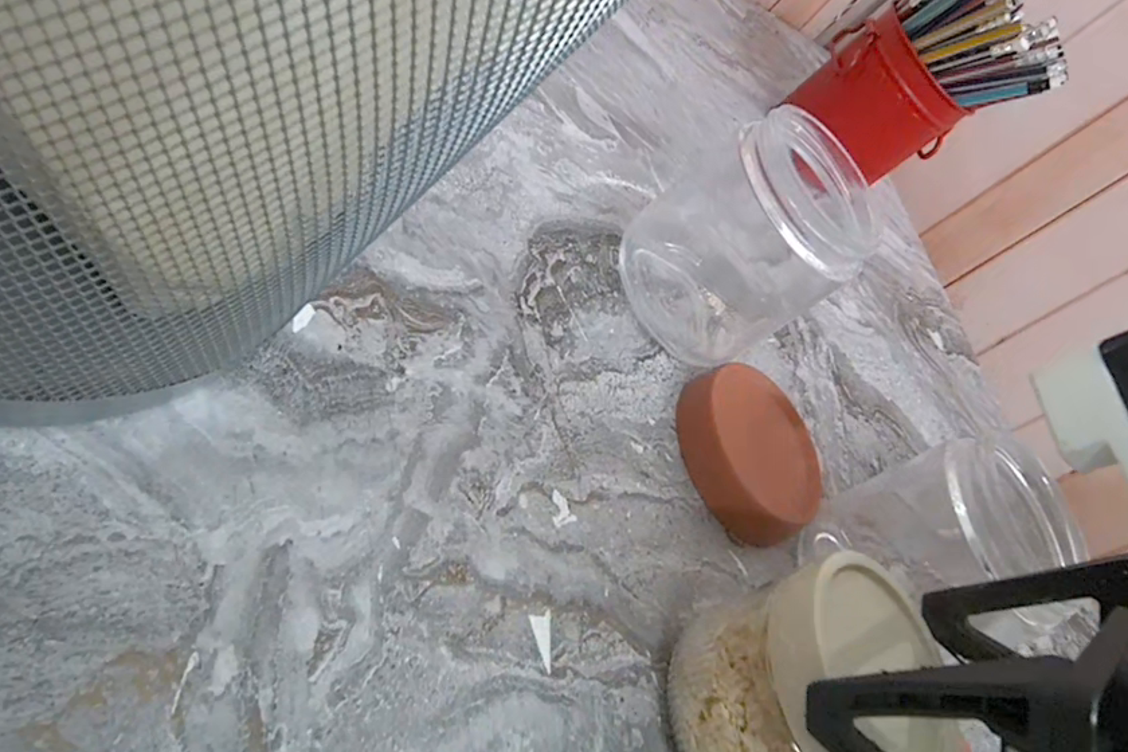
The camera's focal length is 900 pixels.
How long is the jar at column 756, row 234, measured along its longest visible side? Somewhere around 12.0 cm.
How wide does the jar at column 756, row 234 measure? About 7.7 cm.
How far away from the viewer does the jar at column 756, row 234 sit? Roughly 38.1 cm.
Depth to the terracotta lid at column 747, row 446, please. About 40.7 cm from the camera.
